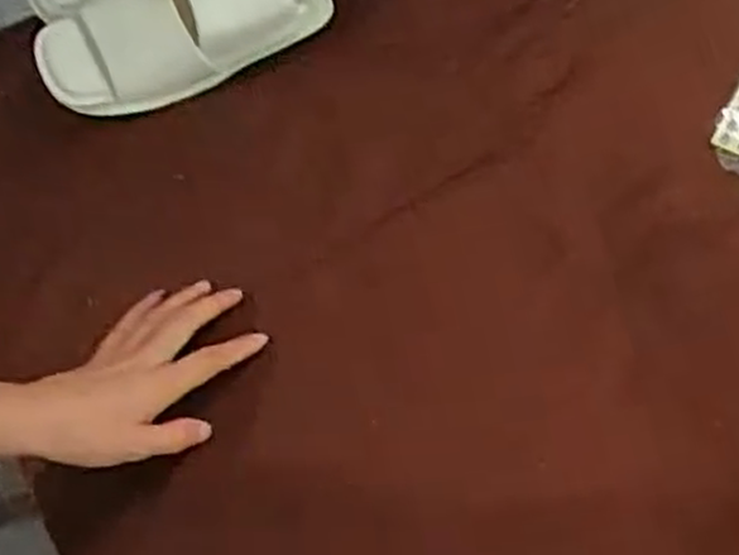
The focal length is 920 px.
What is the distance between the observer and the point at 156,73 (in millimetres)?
702

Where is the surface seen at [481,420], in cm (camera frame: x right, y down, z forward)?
(8.4, 10.6, 68.5)

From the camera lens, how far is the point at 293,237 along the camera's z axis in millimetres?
735

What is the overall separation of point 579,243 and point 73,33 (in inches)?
16.24

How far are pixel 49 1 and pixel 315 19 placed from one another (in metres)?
0.215

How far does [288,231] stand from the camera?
2.413ft

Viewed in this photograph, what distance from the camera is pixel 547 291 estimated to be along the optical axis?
0.696m

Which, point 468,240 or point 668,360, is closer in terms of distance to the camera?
point 668,360

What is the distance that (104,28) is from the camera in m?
0.695

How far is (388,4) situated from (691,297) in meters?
0.348

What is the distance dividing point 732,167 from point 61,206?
512mm

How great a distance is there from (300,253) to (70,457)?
254 millimetres

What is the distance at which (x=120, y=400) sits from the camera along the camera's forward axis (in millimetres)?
560

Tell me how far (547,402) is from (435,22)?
327 mm

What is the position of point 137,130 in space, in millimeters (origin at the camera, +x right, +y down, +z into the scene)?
(-179, -113, 717)

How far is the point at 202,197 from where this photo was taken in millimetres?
727

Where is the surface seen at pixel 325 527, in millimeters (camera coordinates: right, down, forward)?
(-31, 177, 658)

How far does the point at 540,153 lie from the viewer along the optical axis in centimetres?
72.2

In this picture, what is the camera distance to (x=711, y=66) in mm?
700

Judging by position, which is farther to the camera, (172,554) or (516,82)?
(516,82)
